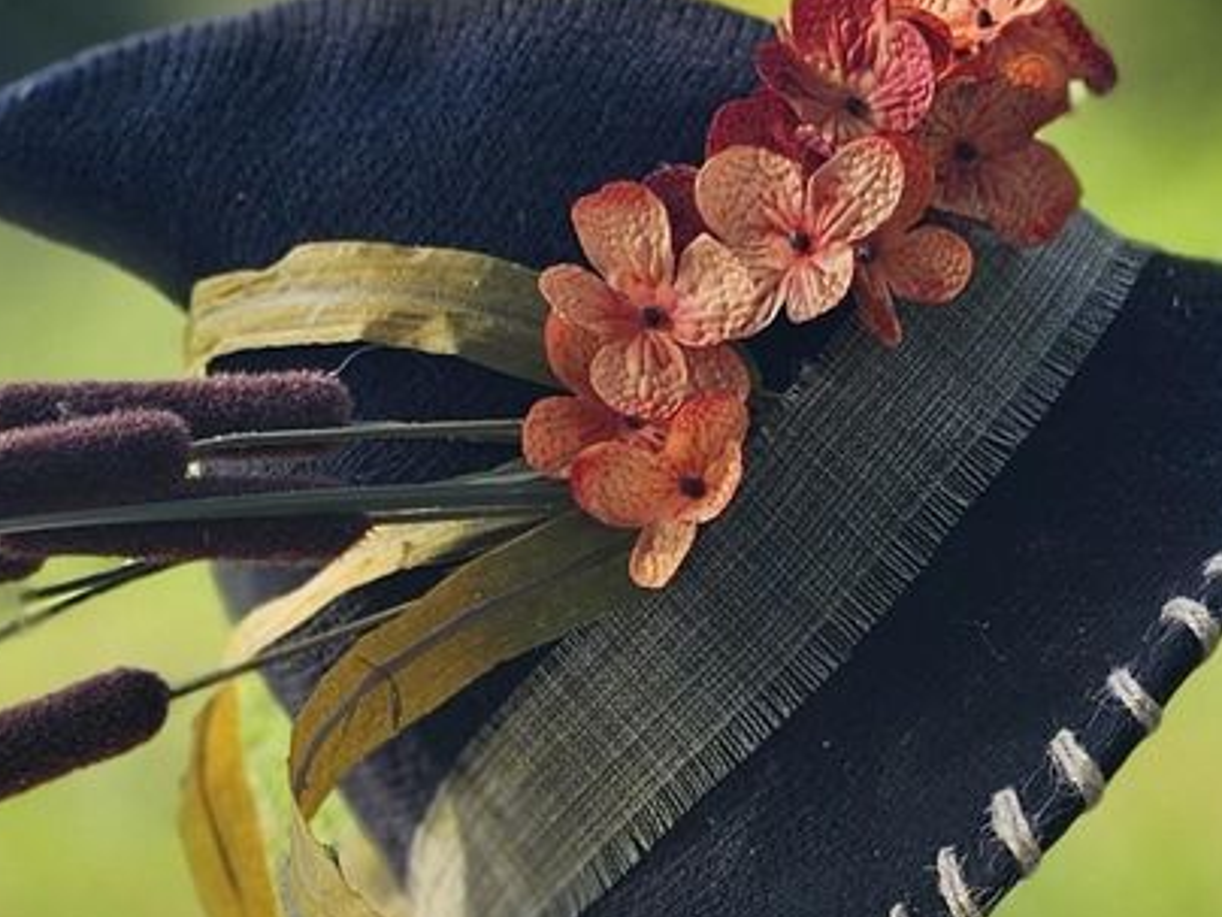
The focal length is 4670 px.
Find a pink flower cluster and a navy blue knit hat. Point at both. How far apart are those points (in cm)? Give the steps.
Pink flower cluster: at (809, 216), depth ≈ 90.8 cm
Navy blue knit hat: at (827, 603), depth ≈ 91.9 cm
Offset in the image plane ≈ 7.4 cm
Depth offset = 91.9 − 90.8 = 1.1 cm
Straight-line distance = √(offset in the image plane² + depth offset²) = √(7.4² + 1.1²) = 7.5 cm
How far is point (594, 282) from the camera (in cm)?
91.1
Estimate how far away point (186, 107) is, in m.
0.974
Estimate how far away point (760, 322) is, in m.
0.904
